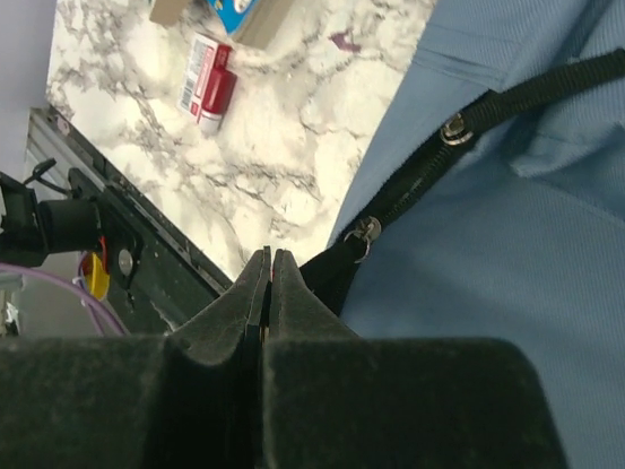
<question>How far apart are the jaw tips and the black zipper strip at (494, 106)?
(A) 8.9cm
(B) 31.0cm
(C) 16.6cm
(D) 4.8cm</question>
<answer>A</answer>
